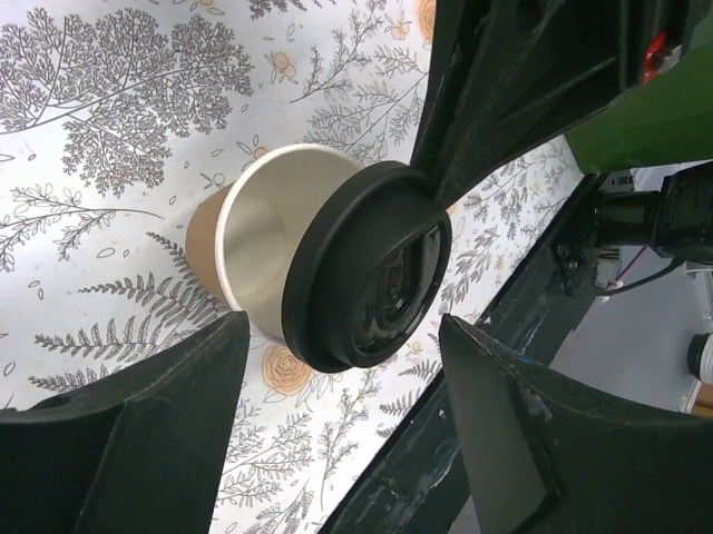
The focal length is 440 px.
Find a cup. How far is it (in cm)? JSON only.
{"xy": [243, 236], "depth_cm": 26.2}
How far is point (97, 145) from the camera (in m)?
0.215
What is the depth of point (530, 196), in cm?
44.2
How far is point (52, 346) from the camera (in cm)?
21.0
